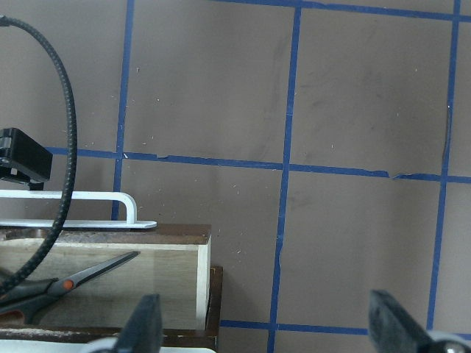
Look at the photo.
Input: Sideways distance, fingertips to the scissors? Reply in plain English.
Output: Should be 22.8 cm to the left.
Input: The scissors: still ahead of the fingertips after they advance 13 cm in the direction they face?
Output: yes
